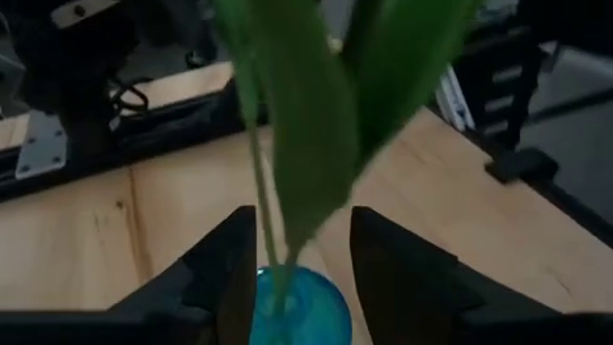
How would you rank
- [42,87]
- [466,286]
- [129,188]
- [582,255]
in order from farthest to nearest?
[129,188]
[42,87]
[582,255]
[466,286]

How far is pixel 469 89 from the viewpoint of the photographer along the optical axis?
55.4cm

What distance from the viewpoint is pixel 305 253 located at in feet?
1.11

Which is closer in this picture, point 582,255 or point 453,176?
point 582,255

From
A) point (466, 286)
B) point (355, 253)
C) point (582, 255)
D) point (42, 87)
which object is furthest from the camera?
point (42, 87)

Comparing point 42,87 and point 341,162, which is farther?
point 42,87

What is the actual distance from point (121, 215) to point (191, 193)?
68 mm

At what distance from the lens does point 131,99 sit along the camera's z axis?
0.52m

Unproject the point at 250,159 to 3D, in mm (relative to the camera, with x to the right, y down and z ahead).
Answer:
(-58, -14, 435)

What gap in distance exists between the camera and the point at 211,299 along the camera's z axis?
6.1cm

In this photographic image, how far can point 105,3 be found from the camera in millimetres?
219

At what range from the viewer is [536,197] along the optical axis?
37.2 centimetres

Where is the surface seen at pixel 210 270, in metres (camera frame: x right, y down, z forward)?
(-0.016, 0.016, 0.069)

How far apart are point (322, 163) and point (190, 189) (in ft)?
1.11

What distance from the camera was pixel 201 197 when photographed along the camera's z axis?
0.40 m

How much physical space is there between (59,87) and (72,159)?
8.3cm

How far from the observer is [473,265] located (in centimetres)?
32.3

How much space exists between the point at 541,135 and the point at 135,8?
6.158ft

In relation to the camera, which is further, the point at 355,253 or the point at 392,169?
the point at 392,169

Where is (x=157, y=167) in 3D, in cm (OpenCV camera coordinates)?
(-15.7, -0.5, 43.5)

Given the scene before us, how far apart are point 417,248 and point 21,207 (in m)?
0.44

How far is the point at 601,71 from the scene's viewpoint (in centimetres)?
211.4

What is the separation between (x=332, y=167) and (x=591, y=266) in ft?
1.01
